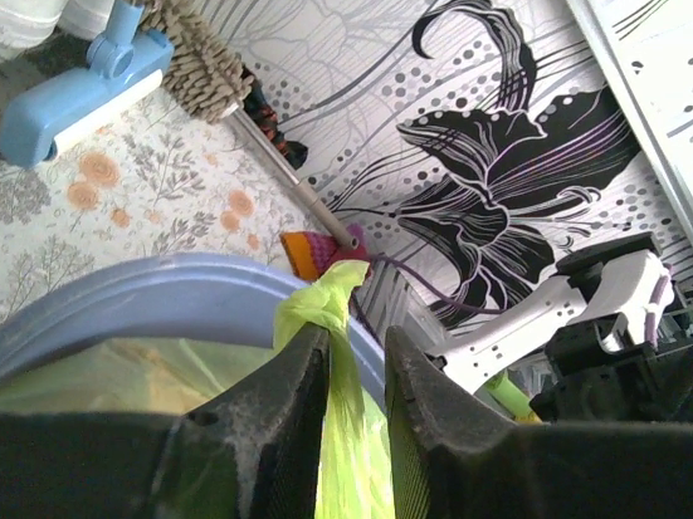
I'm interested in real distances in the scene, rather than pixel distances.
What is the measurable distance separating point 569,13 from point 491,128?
17.5cm

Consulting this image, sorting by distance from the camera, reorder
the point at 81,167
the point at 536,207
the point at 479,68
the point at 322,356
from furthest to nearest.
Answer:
1. the point at 536,207
2. the point at 479,68
3. the point at 81,167
4. the point at 322,356

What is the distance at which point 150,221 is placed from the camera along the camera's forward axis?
0.541 m

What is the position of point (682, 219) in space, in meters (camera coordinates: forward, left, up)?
(0.703, -0.497, 0.060)

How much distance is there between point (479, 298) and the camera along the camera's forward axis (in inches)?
35.61

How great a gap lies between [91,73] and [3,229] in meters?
0.169

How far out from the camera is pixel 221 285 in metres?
0.217

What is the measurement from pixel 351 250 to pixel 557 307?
32.6cm

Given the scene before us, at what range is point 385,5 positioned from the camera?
0.681 metres

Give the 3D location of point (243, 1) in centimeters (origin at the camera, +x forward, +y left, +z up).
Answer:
(73.6, 15.2, 38.1)

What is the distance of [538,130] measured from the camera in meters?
0.709

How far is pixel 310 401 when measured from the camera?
0.278 ft

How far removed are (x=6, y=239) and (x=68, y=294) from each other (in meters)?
0.336

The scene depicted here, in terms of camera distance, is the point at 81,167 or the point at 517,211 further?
the point at 517,211

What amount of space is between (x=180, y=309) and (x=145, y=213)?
363 mm

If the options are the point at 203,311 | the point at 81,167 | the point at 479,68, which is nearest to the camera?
the point at 203,311

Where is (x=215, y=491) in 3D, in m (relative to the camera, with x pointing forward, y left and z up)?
(0.041, 0.011, -0.020)

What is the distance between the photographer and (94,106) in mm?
483

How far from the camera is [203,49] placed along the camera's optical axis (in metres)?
0.631

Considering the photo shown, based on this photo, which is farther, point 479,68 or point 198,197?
point 479,68

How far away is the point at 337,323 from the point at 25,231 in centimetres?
41.0

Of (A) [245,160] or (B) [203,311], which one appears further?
(A) [245,160]

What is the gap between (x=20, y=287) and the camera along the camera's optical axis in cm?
41.2
